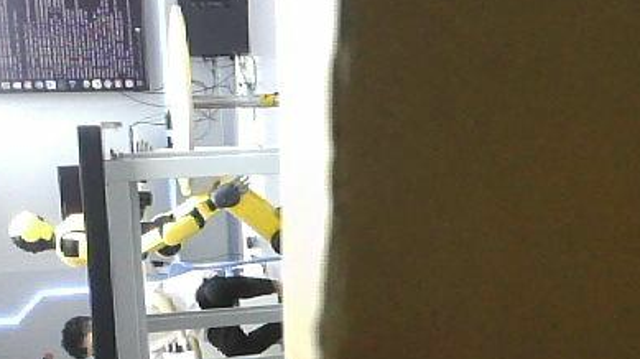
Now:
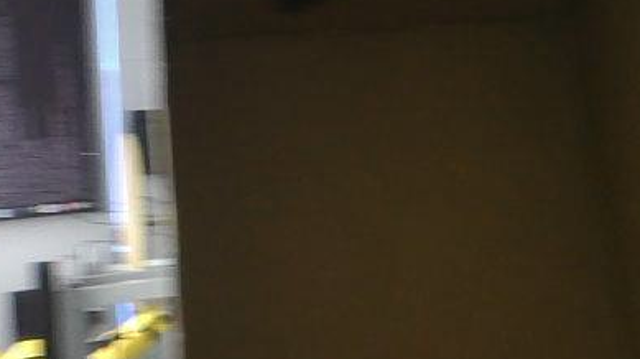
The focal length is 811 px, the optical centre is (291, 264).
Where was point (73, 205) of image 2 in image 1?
[121, 81]
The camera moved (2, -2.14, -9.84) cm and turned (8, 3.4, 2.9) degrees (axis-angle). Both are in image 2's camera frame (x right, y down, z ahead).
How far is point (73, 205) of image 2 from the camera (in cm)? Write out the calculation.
Same point in image 1: (121, 81)
Lens distortion: small
Corrected for the turn = (121, 81) rotated by (-8, -3.4, -2.9) degrees = (68, 205)
Parallax in x = 68 − 73 = -5 px, too small to triangulate
Depth by eye ≈ 467.6 cm
